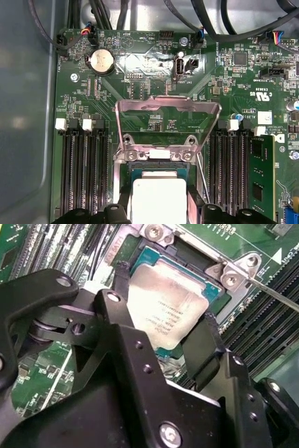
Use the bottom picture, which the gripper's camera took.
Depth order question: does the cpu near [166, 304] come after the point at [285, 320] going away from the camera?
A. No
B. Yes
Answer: A
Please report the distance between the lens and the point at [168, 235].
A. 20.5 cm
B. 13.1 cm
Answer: B
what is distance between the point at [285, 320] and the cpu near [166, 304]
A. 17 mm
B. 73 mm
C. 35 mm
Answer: B
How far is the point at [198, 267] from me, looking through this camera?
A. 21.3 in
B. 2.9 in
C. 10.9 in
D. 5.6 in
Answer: D
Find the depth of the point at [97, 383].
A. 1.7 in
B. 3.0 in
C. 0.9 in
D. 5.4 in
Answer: B
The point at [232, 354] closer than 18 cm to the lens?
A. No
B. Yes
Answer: B
